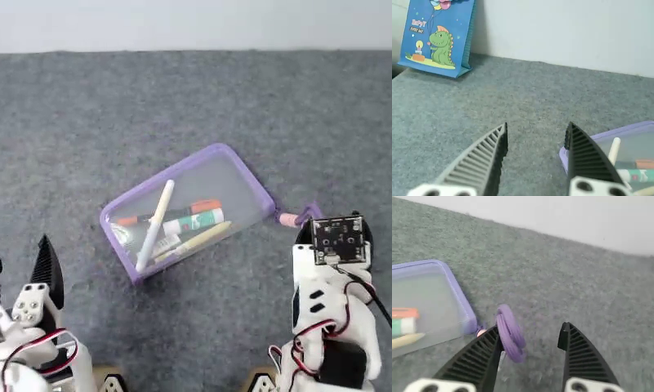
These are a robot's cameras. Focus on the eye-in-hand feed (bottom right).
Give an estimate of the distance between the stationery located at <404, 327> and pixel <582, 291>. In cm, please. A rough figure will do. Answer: 30
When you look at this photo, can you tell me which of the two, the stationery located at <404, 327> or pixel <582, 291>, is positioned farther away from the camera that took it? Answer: pixel <582, 291>
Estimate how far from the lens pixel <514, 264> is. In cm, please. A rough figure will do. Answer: 37
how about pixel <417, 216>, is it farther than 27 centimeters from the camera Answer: Yep.
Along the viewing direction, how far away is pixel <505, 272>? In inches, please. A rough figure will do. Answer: 14
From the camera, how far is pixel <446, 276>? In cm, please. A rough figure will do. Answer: 30
